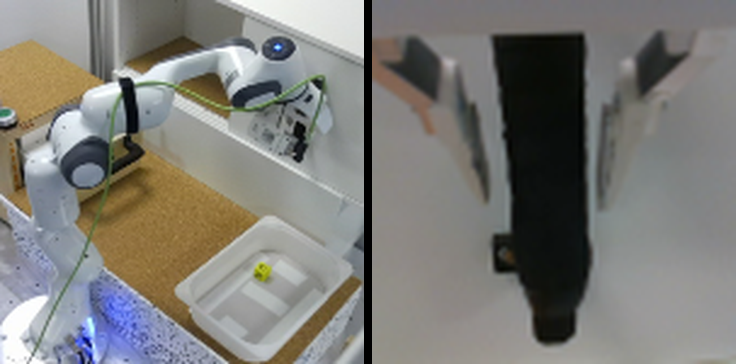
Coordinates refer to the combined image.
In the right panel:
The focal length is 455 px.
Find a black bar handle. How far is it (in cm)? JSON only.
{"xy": [543, 183], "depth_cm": 16.1}
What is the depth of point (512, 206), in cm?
17.0
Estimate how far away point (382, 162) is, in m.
0.23
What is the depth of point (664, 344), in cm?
30.1
